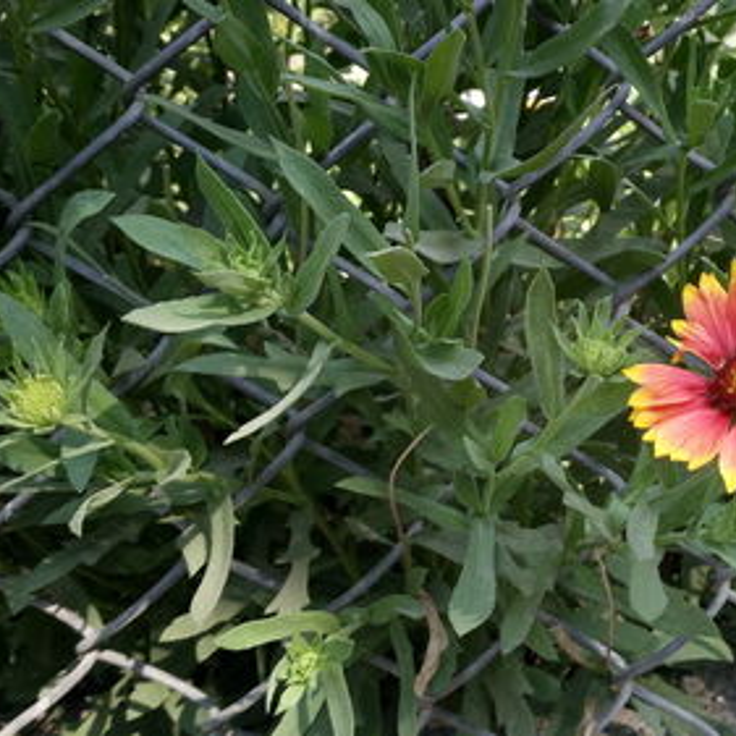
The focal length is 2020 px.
length of the green leaf near (x=197, y=315) = 4.1 centimetres
the plant stem near (x=341, y=341) width across = 0.3 centimetres
